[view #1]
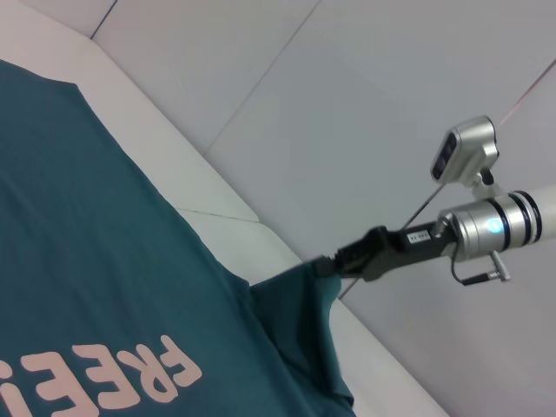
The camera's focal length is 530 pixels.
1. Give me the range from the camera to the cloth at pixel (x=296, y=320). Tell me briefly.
22.0 inches from the camera.
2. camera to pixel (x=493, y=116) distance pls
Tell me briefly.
The depth is 31.1 inches.
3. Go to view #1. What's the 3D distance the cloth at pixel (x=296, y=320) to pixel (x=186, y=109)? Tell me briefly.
Roughly 23.6 inches.
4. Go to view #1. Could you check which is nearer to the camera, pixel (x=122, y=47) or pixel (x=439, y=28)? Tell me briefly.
That's pixel (x=439, y=28).
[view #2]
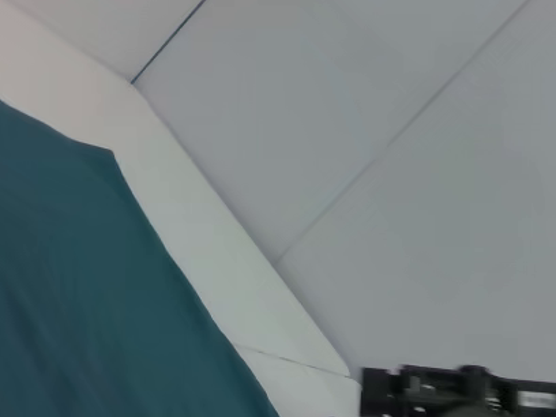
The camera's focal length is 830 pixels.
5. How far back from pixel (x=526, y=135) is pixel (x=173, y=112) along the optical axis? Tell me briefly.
Pixel (x=173, y=112) is farther by 10.7 inches.
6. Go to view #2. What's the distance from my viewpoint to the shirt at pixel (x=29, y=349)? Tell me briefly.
Maybe 18.3 inches.
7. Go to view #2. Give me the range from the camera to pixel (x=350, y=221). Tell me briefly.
About 39.6 inches from the camera.
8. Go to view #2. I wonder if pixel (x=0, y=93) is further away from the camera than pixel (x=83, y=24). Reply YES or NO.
NO
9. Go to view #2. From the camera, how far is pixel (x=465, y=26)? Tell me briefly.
Its depth is about 38.1 inches.
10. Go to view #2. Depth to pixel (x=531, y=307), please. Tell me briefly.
I'd say 34.4 inches.
